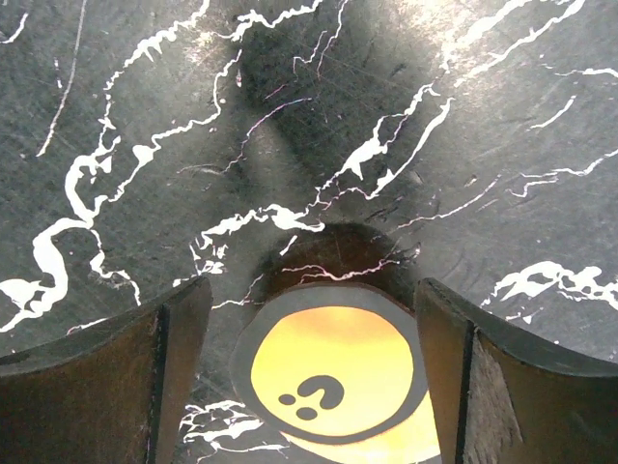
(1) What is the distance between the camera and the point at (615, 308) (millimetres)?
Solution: 176 mm
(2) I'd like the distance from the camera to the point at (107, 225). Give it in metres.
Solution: 0.17 m
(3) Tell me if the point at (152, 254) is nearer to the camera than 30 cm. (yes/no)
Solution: yes
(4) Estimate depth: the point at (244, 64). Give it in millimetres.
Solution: 136 mm
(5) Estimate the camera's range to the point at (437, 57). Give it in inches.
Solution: 5 in
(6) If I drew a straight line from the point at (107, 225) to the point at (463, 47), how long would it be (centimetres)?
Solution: 15 cm
